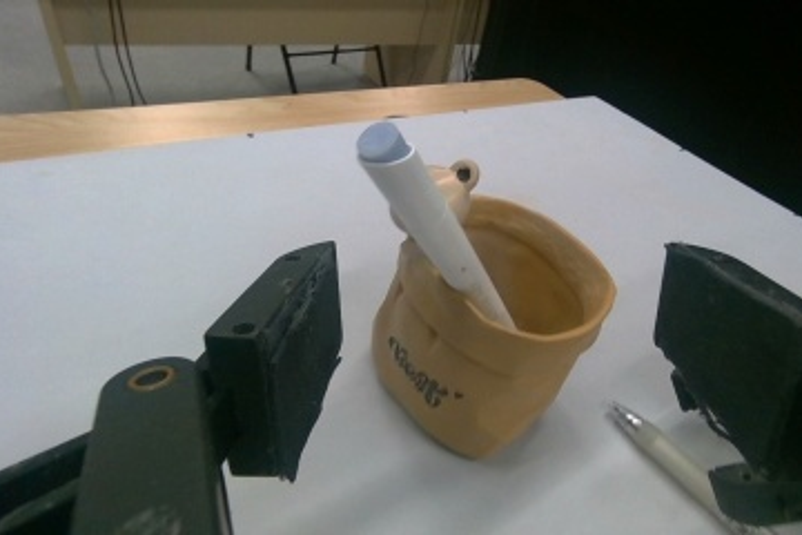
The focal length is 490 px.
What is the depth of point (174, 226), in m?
0.26
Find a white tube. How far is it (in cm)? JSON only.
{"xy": [388, 159], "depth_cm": 10.6}
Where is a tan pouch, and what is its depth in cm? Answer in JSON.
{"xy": [475, 373], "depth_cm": 16.2}
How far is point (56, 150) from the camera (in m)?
0.32
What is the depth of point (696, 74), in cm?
96.9
